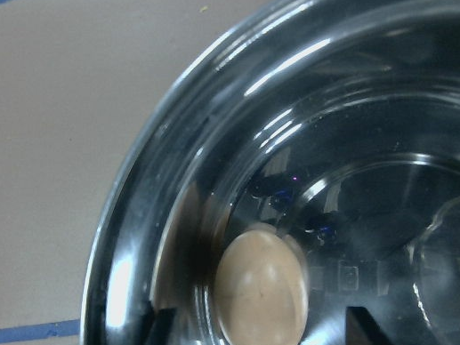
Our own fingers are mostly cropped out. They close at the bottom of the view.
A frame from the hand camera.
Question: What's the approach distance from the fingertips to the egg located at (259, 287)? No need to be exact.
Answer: 2 cm

